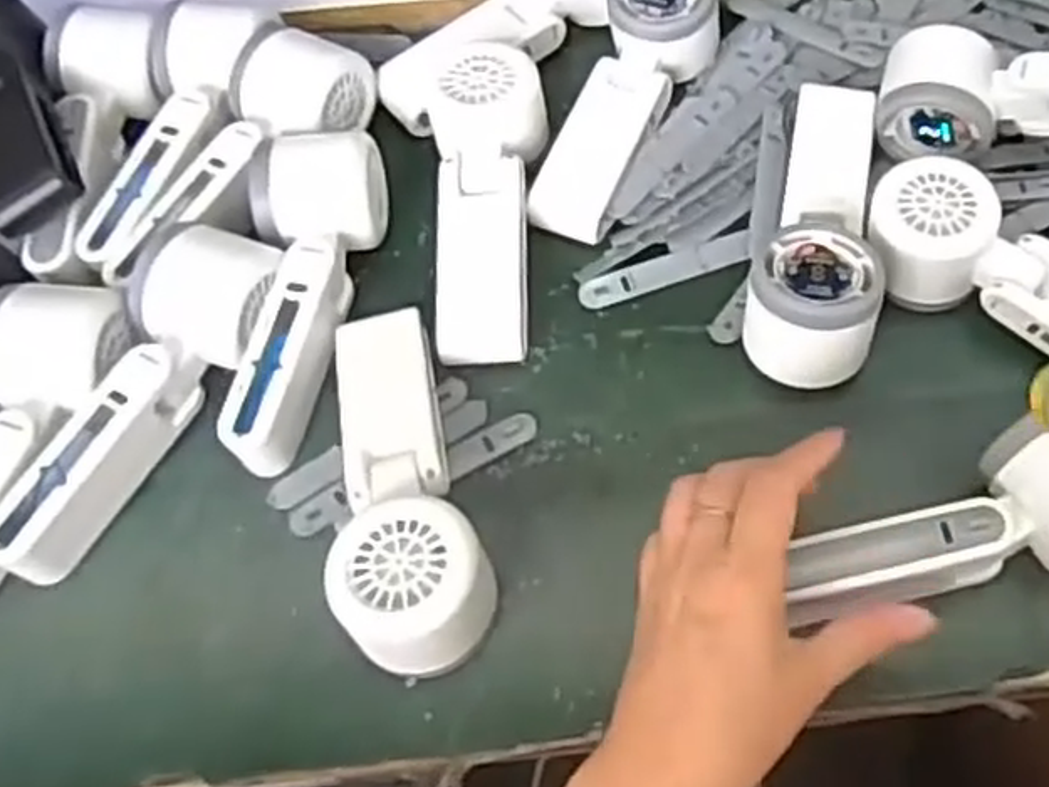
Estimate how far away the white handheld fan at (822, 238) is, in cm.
54.0
